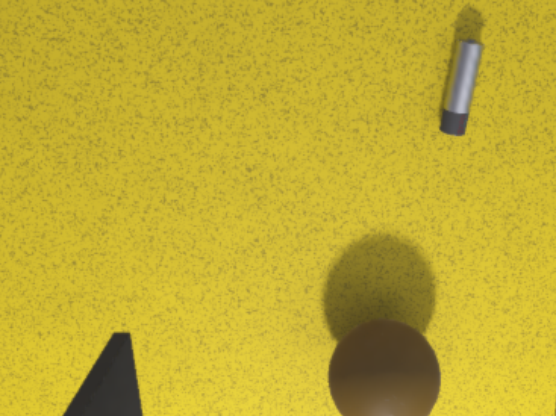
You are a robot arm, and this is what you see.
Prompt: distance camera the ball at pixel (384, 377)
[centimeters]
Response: approx. 34.3 cm

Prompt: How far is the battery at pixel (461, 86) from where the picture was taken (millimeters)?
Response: approx. 318 mm

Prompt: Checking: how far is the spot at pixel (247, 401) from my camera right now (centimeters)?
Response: approx. 42.9 cm

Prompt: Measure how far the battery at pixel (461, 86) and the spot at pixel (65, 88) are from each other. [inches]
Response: approx. 8.2 in

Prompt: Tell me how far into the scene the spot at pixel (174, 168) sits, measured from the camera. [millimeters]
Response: approx. 361 mm

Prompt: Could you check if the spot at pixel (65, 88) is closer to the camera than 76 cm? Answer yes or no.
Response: yes

